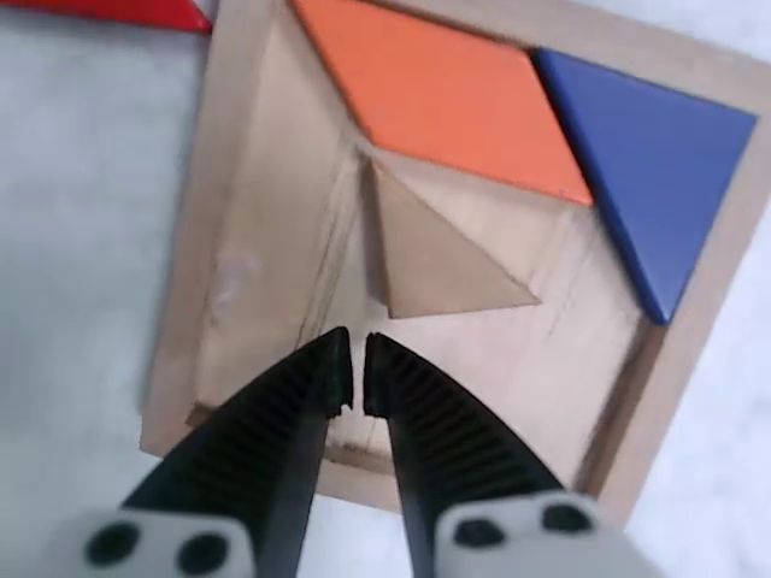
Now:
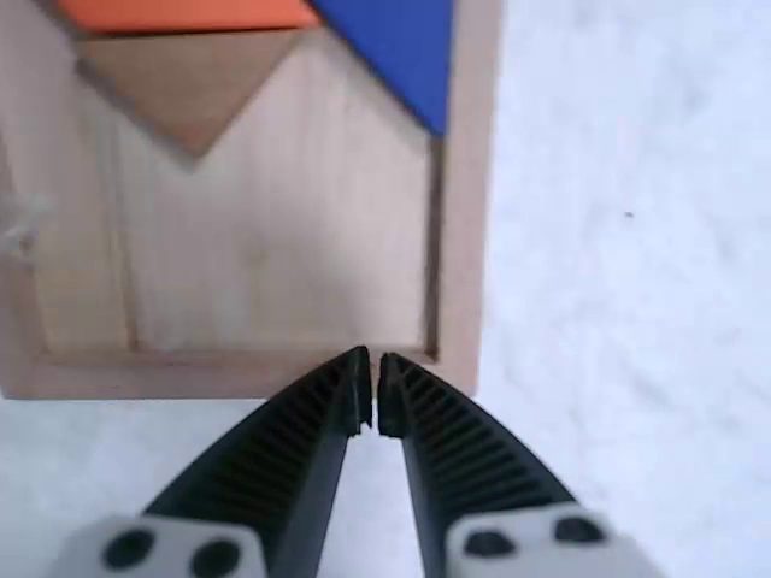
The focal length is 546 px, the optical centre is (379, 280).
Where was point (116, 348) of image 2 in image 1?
hidden
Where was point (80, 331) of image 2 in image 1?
hidden
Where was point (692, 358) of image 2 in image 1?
out of view
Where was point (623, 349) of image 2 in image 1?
[763, 558]
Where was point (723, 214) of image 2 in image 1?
out of view
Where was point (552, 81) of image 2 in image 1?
out of view
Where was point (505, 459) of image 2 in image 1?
on the gripper
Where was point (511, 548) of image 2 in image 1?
on the gripper
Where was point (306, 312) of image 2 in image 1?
hidden
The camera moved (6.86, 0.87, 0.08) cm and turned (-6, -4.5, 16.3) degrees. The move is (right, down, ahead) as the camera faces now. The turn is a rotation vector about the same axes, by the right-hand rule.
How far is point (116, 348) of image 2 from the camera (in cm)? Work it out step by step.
Match in image 1: hidden, so can't triangulate
Depth by eye ≈ 15.0 cm
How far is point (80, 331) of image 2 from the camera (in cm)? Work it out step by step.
Match in image 1: hidden, so can't triangulate
Depth by eye ≈ 14.9 cm
